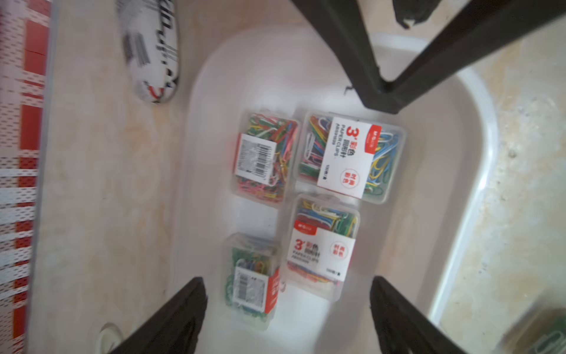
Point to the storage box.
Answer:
(486, 123)

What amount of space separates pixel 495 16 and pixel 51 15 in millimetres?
447

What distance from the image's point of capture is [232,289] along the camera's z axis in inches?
6.87

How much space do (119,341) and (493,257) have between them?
43.1 cm

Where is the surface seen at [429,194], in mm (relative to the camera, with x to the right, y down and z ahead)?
(105, 14, 146)

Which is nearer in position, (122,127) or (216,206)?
(216,206)

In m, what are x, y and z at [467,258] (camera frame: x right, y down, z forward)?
(0.131, 0.057, 0.144)

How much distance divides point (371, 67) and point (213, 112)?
6.43 inches

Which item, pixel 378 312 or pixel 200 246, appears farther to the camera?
pixel 200 246

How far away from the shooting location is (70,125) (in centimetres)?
26.7

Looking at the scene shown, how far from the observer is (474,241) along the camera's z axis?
14.1 cm

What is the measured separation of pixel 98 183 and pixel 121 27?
0.603ft

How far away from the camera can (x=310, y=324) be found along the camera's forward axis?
0.607ft

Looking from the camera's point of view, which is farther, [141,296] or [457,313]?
[141,296]

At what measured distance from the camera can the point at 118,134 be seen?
0.241 metres

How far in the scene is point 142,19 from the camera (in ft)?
0.547

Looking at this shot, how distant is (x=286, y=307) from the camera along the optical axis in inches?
7.56

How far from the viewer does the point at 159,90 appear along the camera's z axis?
18.3cm
